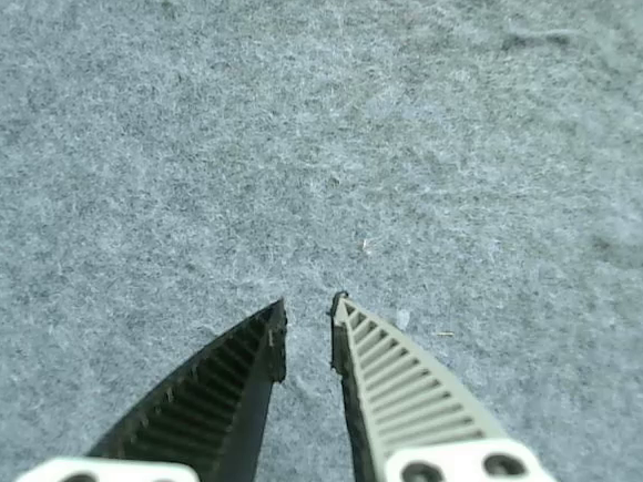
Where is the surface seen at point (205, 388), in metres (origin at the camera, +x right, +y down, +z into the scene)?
(-0.023, 0.029, 0.097)

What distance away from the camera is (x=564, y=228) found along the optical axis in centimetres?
15.4

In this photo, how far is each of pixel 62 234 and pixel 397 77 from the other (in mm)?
121

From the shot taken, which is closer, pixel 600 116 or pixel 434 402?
pixel 434 402

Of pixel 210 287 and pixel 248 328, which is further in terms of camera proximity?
pixel 210 287

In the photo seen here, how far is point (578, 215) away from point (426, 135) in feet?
0.170

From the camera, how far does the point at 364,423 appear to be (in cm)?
8.8

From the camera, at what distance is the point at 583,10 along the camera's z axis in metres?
0.156

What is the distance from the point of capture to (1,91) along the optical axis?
17.0cm

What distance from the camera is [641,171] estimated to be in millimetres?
153

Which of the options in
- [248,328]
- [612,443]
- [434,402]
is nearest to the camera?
[434,402]

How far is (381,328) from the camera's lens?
11.6 centimetres

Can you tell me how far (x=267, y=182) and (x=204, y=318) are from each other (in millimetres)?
49

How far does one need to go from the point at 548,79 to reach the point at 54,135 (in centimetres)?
16.0

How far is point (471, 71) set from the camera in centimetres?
15.8

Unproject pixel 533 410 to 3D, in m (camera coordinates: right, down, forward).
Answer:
(0.064, 0.051, 0.153)

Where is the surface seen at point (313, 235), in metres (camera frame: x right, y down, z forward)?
(-0.003, -0.002, 0.160)

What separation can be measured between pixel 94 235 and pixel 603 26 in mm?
174

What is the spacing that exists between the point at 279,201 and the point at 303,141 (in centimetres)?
2.1

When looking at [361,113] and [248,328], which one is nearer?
[248,328]

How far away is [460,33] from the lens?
0.158 metres

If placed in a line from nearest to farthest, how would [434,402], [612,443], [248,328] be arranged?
[434,402], [248,328], [612,443]

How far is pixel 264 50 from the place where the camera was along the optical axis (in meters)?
0.164
